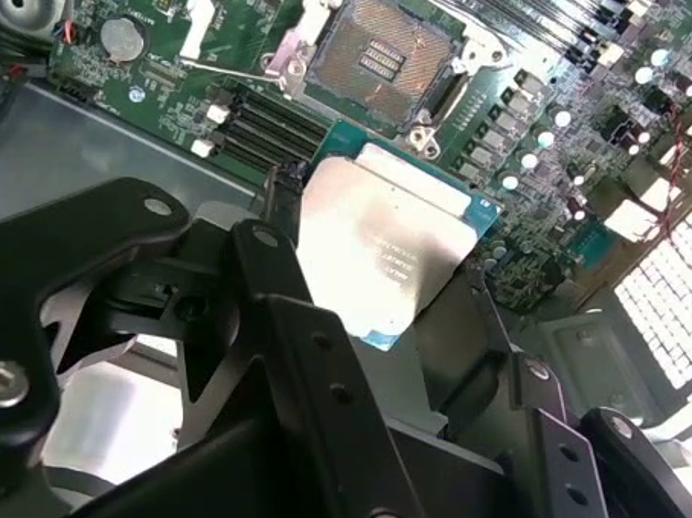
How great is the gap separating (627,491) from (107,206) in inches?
3.95

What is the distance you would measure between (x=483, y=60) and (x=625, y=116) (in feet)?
0.260

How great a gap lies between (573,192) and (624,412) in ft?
0.415

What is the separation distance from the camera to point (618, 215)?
312 millimetres

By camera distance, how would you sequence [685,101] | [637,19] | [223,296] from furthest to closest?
[685,101] → [637,19] → [223,296]

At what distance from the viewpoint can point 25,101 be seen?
0.282m

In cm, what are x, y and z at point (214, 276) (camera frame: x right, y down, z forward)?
(-2.4, 0.3, 10.9)

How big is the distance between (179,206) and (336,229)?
0.053 m

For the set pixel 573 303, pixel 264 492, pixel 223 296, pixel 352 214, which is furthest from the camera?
pixel 573 303

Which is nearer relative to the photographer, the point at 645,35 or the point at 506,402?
the point at 506,402

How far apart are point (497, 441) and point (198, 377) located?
0.181 ft

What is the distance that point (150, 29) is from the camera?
11.31 inches

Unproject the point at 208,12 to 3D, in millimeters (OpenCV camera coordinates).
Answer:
(-63, -112, 276)

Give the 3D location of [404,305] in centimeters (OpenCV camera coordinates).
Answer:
(1.6, 1.3, 16.1)

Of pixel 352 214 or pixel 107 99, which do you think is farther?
pixel 107 99

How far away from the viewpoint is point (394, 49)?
0.291 m

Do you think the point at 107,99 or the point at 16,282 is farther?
the point at 107,99

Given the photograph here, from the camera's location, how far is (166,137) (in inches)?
12.48

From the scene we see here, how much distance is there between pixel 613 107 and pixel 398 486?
291 mm

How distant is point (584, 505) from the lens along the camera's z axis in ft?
0.277

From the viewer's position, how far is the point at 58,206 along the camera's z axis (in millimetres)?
92

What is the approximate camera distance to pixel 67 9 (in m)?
0.272

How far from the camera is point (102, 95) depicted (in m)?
0.304
